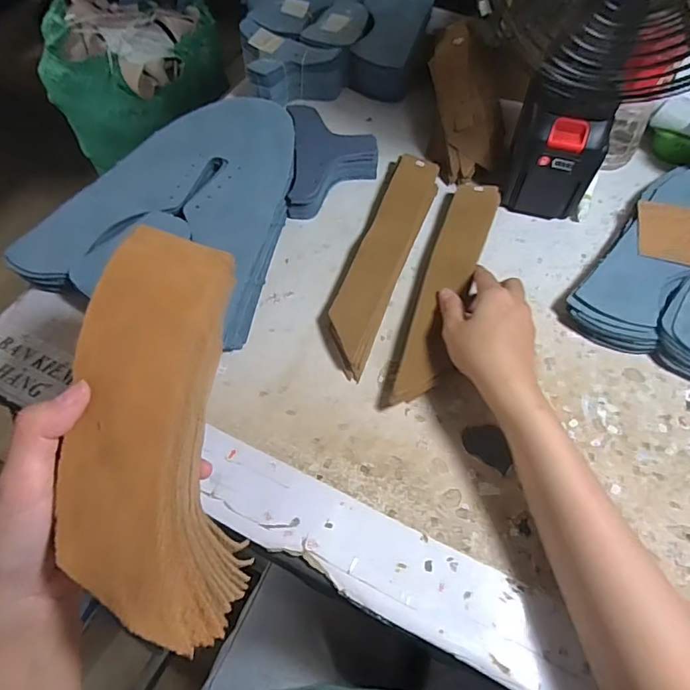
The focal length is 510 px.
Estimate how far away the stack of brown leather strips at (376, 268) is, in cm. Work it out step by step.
Opposite edges: (431, 163), (345, 371)
Physical span ≈ 20.9 cm
Span in pixels = √((431 - 345)² + (371 - 163)²) = 225 px
Distance = focal length · physical span / span in pixels = 510 · 20.9 / 225 = 47.4 cm
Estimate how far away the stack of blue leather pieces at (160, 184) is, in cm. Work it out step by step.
Opposite edges: (5, 252), (248, 336)
Physical span ≈ 24.7 cm
Span in pixels = √((248 - 5)² + (336 - 252)²) = 257 px
Distance = focal length · physical span / span in pixels = 510 · 24.7 / 257 = 49.0 cm
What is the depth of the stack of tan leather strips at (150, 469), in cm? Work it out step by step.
Opposite edges: (153, 229), (153, 643)
Physical span ≈ 20.6 cm
Span in pixels = 643 - 229 = 414 px
Distance = focal length · physical span / span in pixels = 510 · 20.6 / 414 = 25.4 cm
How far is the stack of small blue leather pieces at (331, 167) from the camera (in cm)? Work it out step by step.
Opposite edges: (305, 105), (305, 220)
Physical span ≈ 12.0 cm
Span in pixels = 220 - 105 = 115 px
Distance = focal length · physical span / span in pixels = 510 · 12.0 / 115 = 53.2 cm
